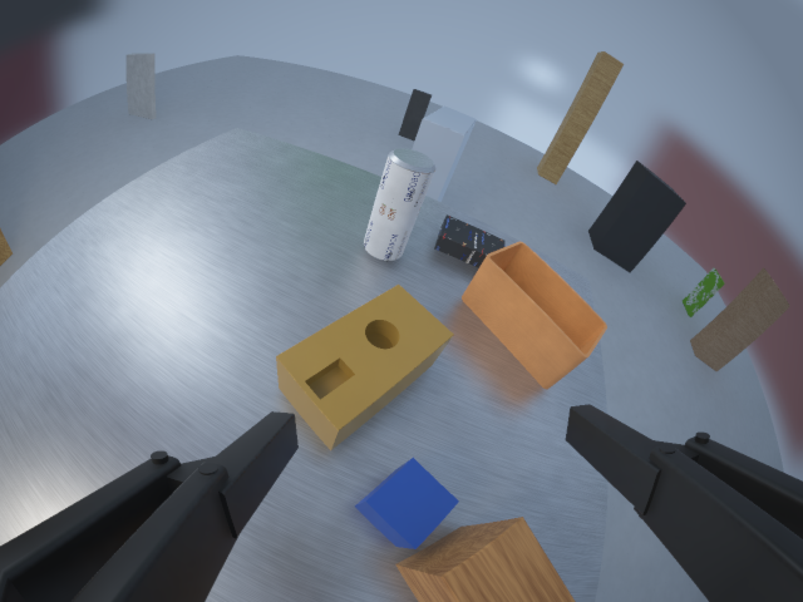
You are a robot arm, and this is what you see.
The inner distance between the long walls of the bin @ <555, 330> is 3 inches.
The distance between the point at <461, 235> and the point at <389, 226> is 5 inches.
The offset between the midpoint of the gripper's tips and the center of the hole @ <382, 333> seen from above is 5 inches.
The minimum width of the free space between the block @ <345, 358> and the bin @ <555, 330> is 4 inches.
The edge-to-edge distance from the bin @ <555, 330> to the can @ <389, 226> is 4 inches.
